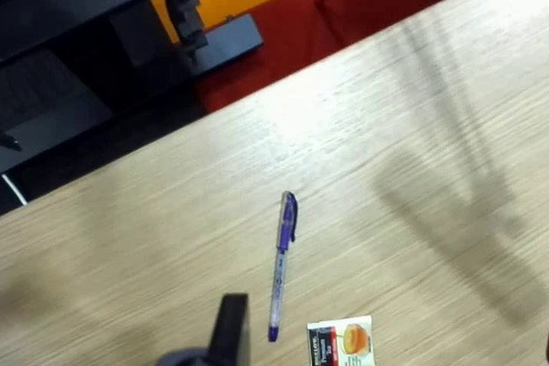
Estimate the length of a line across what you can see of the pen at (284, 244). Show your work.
Real size ≈ 14.1 cm
Opposite edges: (275, 340), (290, 193)
Apparent size = √((290 - 275)² + (340 - 193)²) = 148 px
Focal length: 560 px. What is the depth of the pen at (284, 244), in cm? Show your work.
Depth = focal length · real size / apparent size = 560 · 14.1 / 148 = 53.4 cm
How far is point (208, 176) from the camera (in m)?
0.510
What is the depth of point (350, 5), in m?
1.238
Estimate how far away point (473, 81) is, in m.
0.558
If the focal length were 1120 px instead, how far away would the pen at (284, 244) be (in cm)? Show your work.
Depth = focal length · real size / apparent size = 1120 · 14.1 / 148 = 106.7 cm
